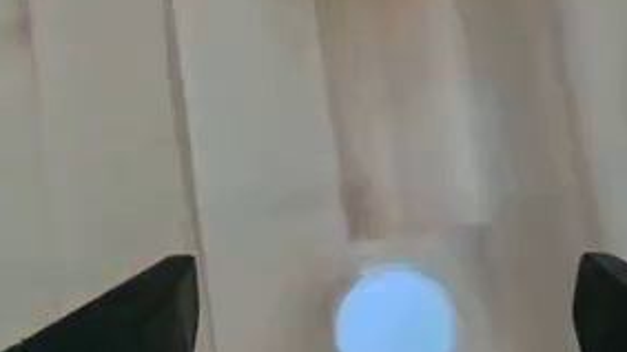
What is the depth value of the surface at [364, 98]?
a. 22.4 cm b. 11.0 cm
a
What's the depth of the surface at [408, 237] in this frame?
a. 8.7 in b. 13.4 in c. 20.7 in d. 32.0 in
a
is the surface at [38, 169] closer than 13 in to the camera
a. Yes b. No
a
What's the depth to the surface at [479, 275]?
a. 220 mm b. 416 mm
a
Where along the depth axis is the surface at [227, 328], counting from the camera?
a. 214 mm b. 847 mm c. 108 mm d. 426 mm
a
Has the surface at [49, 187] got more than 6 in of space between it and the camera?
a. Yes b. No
a
